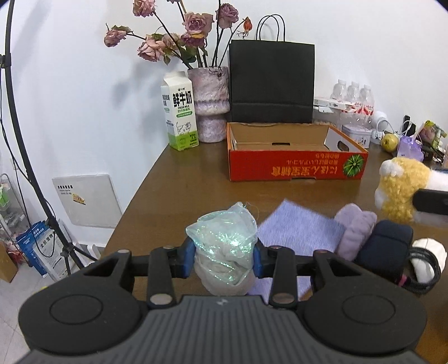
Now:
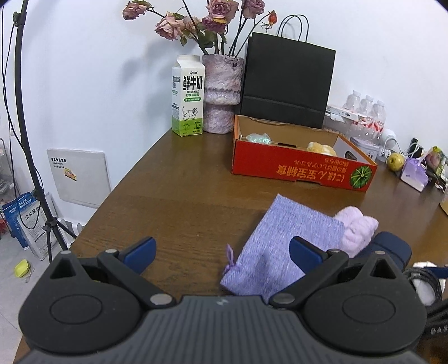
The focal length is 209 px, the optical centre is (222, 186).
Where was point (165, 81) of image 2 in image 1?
[156, 98]
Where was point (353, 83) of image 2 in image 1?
[338, 72]
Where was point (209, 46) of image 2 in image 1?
[192, 60]
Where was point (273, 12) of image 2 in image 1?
[247, 18]
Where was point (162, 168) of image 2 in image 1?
[166, 185]
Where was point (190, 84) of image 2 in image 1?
[180, 100]
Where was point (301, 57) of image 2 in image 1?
[282, 56]
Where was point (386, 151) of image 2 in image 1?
[380, 133]
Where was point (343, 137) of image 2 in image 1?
[334, 128]
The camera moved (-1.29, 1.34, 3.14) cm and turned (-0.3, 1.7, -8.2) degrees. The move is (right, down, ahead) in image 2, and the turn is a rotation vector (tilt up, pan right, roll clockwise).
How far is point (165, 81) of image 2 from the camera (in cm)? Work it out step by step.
In image 1: (156, 98)
Lens distortion: too large to triangulate
Estimated depth ≈ 64.3 cm
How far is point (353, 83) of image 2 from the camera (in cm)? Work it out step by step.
In image 1: (338, 72)
Lens distortion: too large to triangulate
Estimated depth ≈ 57.7 cm
